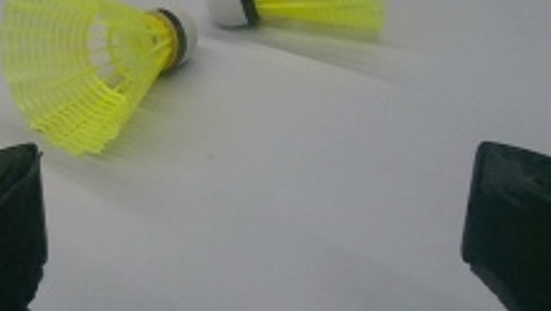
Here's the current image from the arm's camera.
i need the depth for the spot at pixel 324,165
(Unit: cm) 20.1 cm
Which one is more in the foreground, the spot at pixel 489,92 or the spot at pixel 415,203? The spot at pixel 415,203
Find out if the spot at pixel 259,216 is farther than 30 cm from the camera No
